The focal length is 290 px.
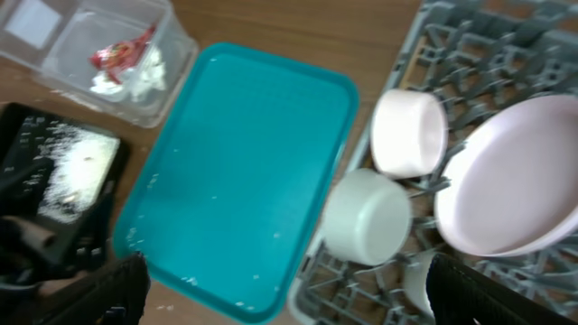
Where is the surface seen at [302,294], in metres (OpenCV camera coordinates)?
(0.019, 0.163, 0.358)

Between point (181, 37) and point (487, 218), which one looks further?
point (181, 37)

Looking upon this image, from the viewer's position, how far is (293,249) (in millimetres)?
435

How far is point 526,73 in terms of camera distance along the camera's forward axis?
417mm

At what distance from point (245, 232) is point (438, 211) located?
276 mm

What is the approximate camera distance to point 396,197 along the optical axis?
327 millimetres

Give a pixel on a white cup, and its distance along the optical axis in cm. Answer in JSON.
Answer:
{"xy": [367, 217], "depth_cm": 30.8}

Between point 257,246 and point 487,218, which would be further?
point 257,246

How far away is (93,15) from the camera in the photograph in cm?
60.8

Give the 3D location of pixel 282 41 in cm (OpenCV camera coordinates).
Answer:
(-0.8, -21.4, 52.6)

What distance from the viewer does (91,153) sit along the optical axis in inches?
20.89

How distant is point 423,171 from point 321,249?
6.12 inches

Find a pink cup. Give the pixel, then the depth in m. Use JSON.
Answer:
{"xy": [408, 131], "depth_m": 0.327}

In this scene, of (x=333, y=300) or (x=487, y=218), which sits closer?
(x=487, y=218)

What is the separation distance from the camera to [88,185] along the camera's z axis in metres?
0.517

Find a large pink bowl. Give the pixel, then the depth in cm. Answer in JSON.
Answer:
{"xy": [510, 176], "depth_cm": 33.5}

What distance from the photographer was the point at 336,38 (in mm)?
510

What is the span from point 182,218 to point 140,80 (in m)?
0.227

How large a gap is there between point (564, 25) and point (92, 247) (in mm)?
626

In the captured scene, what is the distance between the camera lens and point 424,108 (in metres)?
0.328
